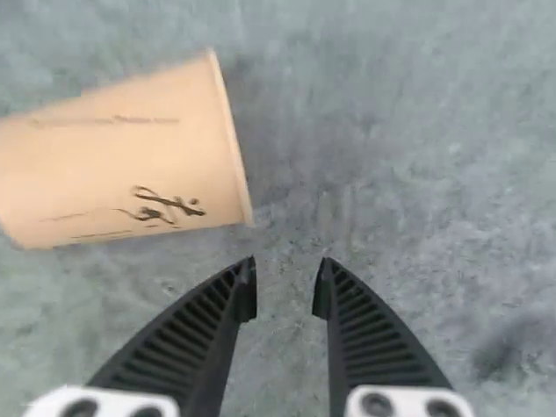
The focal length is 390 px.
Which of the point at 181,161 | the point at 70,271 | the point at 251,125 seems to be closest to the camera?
the point at 181,161

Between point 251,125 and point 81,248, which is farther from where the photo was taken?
point 251,125

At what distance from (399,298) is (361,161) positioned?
0.249 feet

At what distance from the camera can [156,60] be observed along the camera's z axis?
20.6 cm

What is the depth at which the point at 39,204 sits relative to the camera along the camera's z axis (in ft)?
0.45

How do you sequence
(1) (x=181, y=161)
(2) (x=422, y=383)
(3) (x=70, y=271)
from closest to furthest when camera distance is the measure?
(2) (x=422, y=383), (1) (x=181, y=161), (3) (x=70, y=271)

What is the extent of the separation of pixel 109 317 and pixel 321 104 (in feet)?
0.49

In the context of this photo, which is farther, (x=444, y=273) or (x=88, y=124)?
(x=444, y=273)

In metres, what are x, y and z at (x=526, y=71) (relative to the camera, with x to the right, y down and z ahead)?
(0.156, -0.086, 0.246)

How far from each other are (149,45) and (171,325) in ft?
0.53

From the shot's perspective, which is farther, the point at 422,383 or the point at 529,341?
the point at 529,341

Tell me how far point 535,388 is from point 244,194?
0.568 feet

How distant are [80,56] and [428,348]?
0.755 feet

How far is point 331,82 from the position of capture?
0.22 meters

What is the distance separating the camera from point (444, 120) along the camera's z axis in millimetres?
229

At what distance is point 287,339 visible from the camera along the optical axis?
0.19 meters

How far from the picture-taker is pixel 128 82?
0.478ft

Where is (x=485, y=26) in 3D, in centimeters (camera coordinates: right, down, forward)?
(13.0, -11.4, 24.7)

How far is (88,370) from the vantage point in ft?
0.58

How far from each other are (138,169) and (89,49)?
105mm

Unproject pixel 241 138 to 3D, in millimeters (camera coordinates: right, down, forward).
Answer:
(-19, -37, 207)

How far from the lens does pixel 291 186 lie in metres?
0.21

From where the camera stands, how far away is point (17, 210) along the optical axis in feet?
0.45
